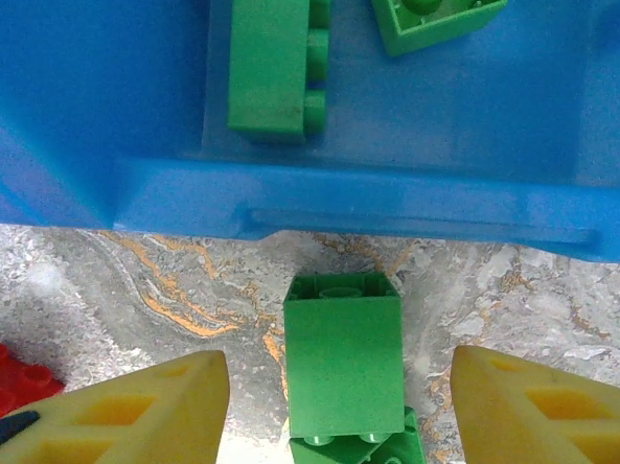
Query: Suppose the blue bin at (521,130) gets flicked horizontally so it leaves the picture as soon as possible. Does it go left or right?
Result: right
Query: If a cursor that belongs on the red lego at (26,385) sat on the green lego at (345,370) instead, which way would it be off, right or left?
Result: right
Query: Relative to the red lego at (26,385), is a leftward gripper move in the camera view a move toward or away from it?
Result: toward
